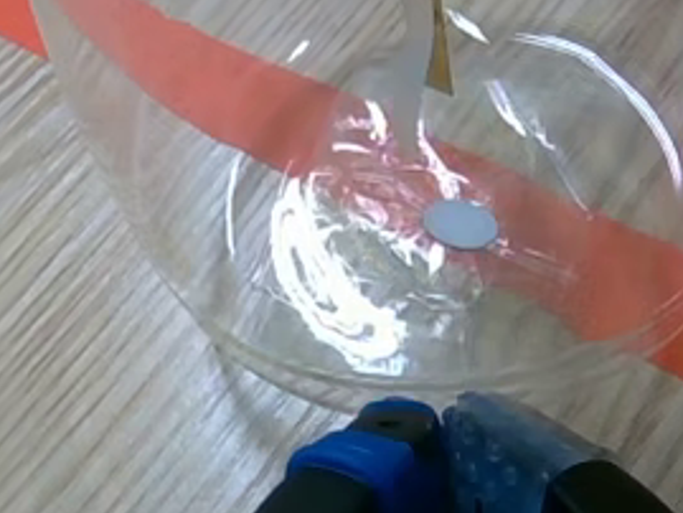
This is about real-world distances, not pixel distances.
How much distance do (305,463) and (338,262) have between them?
58mm

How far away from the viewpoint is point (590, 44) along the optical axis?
181 millimetres

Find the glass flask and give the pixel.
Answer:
[417,79]

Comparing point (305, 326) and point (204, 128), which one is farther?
point (204, 128)

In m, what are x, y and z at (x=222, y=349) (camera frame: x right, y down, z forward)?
(-0.019, 0.015, 0.162)

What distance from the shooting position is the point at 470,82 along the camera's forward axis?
0.17 meters

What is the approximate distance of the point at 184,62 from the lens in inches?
7.75

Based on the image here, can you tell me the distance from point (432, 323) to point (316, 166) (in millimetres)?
37

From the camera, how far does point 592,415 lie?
14.3cm

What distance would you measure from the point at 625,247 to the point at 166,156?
8.3 centimetres

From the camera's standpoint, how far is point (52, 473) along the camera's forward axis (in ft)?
0.51

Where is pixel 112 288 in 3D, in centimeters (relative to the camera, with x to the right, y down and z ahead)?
(-4.0, 0.6, 17.5)

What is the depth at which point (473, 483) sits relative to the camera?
0.11m

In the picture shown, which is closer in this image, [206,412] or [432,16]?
[206,412]

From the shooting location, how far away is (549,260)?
15.6 cm

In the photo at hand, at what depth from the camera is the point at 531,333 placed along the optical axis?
149mm

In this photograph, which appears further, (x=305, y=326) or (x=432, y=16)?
(x=432, y=16)

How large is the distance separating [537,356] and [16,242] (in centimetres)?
9.8
